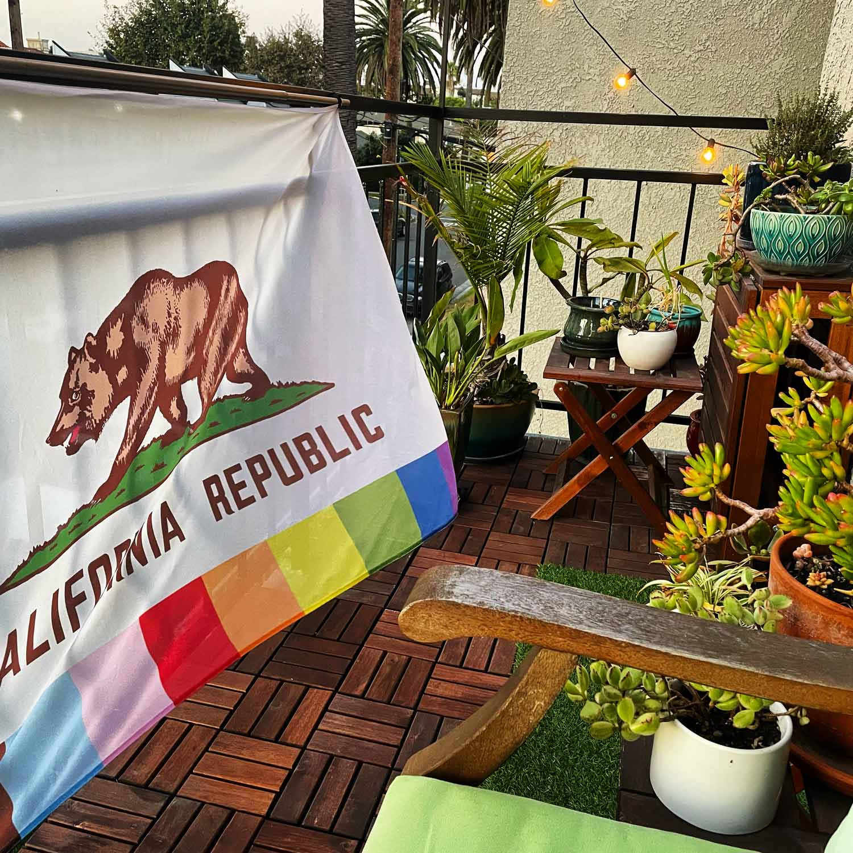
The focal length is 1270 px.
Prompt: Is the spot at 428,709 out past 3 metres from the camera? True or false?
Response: false

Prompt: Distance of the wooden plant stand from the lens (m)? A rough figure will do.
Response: 3.1 metres

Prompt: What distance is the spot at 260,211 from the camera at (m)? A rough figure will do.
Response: 1.8 metres

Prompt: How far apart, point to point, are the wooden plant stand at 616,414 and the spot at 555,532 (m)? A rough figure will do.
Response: 0.3 metres

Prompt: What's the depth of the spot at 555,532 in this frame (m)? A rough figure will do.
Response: 3.1 metres

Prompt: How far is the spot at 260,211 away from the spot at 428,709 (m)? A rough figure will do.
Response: 1.0 metres

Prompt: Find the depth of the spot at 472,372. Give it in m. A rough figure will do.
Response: 3.2 metres

